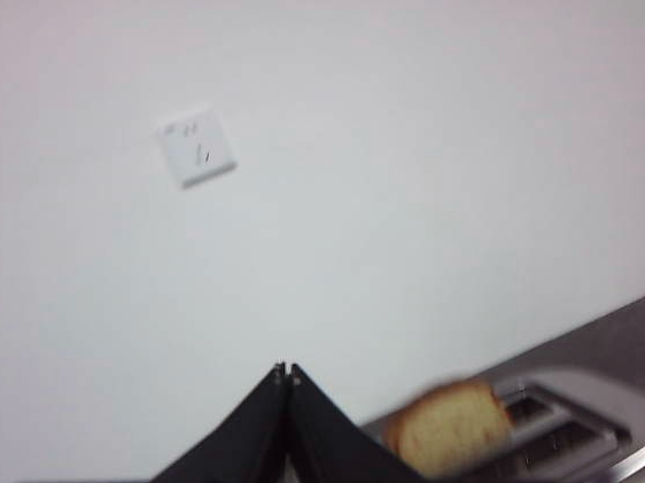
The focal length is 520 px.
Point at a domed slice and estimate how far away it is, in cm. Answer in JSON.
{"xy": [449, 428], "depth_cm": 41.9}
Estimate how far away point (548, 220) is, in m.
0.863
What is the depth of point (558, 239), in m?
0.867
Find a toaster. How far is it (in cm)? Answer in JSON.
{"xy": [582, 419], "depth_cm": 39.0}
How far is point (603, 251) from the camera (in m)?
0.879
